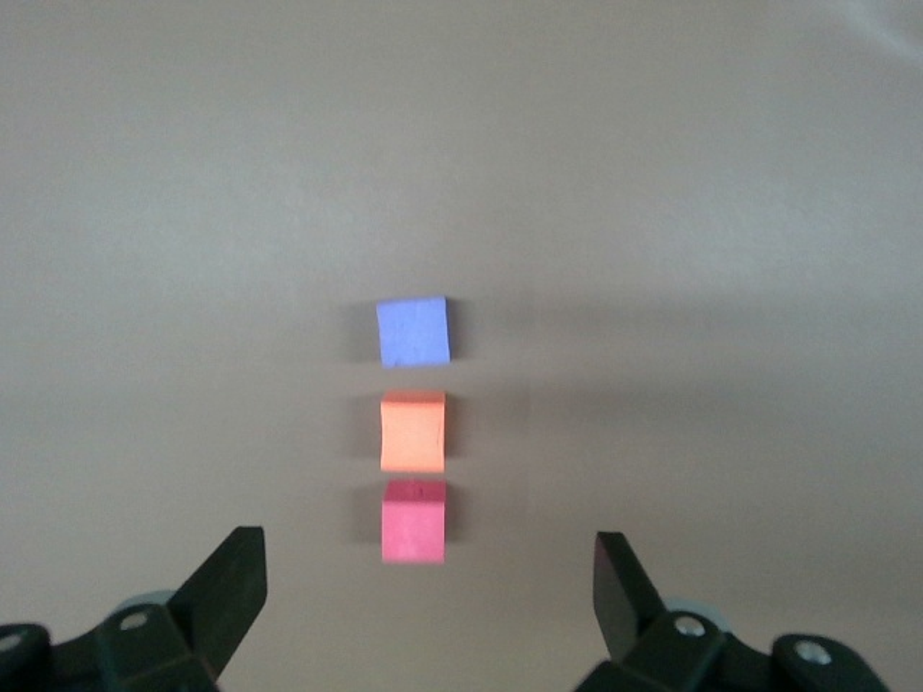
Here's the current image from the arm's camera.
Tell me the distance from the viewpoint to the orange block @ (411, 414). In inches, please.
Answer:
about 21 in
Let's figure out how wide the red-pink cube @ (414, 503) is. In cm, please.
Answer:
about 6 cm
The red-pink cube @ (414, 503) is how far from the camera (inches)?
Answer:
about 21 in
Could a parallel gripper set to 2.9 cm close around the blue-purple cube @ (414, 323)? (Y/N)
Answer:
N
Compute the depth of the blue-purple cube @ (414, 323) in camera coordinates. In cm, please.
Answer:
about 50 cm
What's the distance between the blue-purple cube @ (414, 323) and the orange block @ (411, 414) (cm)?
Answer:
about 9 cm
